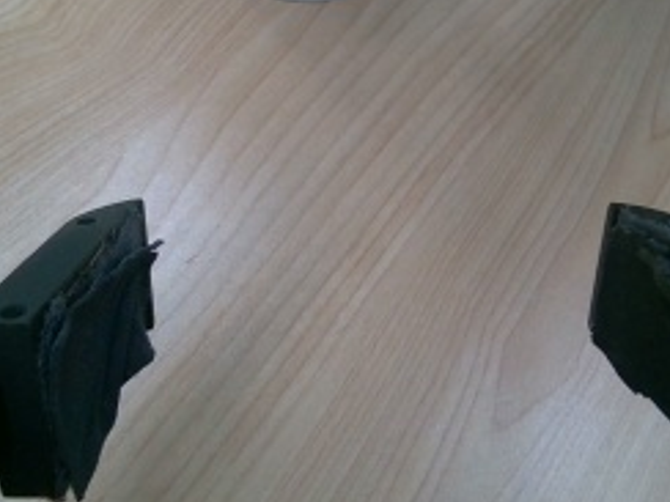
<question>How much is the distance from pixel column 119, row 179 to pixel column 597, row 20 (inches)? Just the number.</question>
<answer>8</answer>
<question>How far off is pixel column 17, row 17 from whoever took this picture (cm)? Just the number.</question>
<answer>17</answer>
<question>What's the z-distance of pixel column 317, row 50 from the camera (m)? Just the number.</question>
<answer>0.19</answer>
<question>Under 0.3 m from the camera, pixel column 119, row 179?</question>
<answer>Yes</answer>
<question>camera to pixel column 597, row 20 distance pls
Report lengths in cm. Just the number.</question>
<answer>23</answer>
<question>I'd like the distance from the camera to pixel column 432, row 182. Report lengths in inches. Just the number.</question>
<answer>7</answer>
